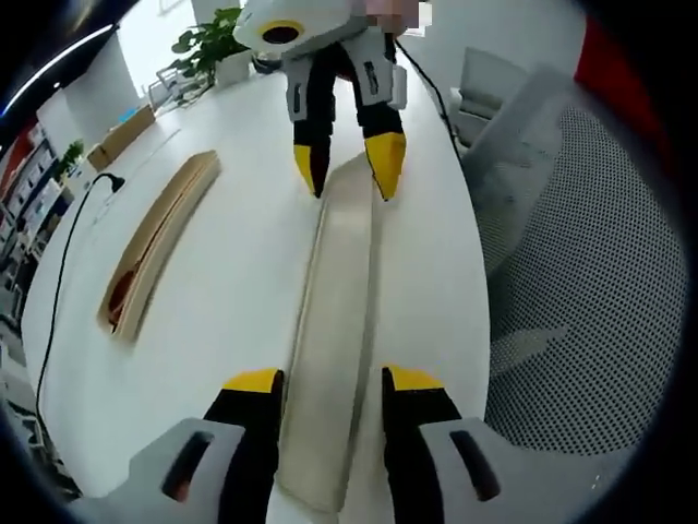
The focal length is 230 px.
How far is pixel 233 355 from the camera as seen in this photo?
0.13m

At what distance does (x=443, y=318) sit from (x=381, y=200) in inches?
4.37

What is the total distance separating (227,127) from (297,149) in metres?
0.27

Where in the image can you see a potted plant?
[213,38]

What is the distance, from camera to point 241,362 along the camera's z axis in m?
0.13

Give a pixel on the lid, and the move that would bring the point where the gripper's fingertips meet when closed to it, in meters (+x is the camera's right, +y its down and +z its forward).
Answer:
(333,360), offset (-0.002, 0.004, -0.003)

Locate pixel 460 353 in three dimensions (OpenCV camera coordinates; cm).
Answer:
(7.4, 5.6, 12.4)

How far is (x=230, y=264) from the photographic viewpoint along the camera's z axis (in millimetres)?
167

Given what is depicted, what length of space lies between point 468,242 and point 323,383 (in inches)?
5.84

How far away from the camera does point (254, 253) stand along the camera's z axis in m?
0.17

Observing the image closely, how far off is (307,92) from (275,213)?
0.11 m

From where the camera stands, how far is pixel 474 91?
0.93 m

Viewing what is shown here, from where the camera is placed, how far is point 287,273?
0.527 ft

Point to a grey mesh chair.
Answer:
(589, 284)

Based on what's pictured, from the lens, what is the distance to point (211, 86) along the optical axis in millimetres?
591

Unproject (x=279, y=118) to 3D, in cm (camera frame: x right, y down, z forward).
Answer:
(-10.2, -23.8, 31.4)

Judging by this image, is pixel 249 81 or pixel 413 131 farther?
pixel 249 81

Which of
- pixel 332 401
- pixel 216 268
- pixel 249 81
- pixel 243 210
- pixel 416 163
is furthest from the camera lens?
pixel 249 81

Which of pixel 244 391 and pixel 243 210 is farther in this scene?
pixel 243 210

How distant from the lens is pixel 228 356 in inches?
5.12
